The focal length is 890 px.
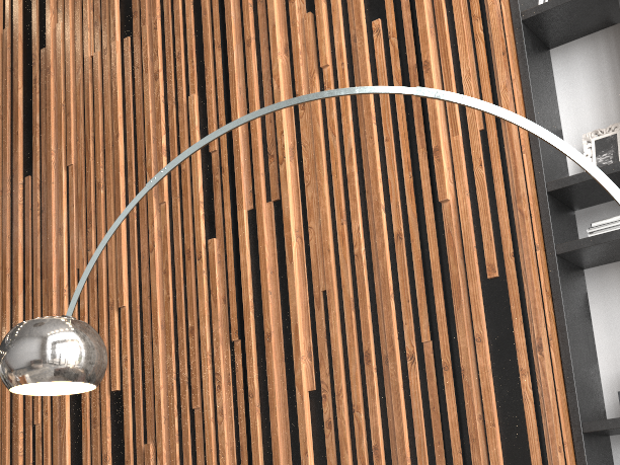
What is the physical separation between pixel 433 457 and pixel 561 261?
99 cm

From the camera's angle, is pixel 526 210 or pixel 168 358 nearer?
pixel 526 210

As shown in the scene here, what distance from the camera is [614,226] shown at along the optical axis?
11.7 feet

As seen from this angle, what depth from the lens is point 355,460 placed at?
3.85 m

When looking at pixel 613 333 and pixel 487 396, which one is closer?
pixel 487 396

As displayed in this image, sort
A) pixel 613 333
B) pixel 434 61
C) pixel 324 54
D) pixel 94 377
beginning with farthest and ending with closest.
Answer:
pixel 324 54, pixel 434 61, pixel 613 333, pixel 94 377

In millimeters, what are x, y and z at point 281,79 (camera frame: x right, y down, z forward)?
(-143, -766, 4582)

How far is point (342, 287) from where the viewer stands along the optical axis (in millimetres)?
4071

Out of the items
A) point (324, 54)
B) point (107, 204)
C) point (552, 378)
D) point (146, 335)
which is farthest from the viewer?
point (107, 204)

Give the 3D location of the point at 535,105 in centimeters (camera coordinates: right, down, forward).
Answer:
(99, -55, 390)

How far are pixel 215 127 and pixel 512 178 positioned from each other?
1778 mm

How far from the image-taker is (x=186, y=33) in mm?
5109

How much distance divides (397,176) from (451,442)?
1.23 m

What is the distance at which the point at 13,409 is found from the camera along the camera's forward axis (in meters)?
5.35

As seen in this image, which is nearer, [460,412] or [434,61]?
[460,412]

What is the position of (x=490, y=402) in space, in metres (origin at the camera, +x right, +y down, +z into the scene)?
(0.73, 0.68, 3.50)

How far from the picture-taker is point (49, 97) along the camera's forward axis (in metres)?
5.72

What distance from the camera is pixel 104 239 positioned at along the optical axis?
280 centimetres

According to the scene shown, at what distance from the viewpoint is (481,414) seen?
3.53m

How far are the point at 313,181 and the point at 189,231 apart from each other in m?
0.82

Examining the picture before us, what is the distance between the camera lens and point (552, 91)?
13.7 ft

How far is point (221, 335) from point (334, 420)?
2.71 feet

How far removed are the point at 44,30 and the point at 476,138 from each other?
11.1 feet
